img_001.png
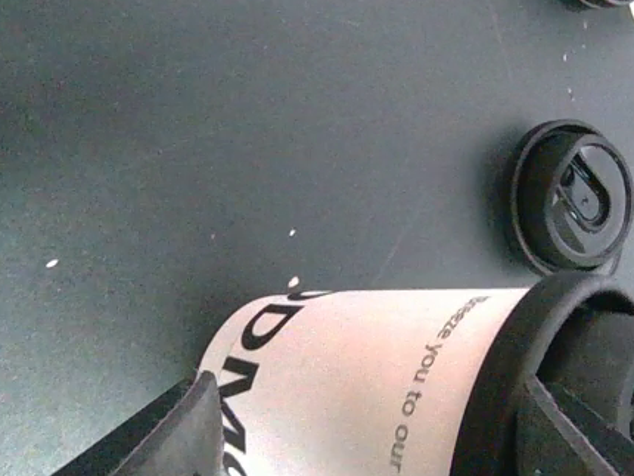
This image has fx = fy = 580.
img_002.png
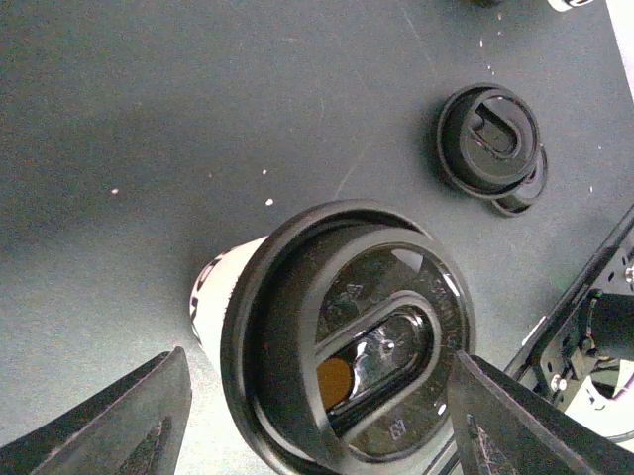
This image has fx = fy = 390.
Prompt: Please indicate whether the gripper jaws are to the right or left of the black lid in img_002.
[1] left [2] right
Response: [1]

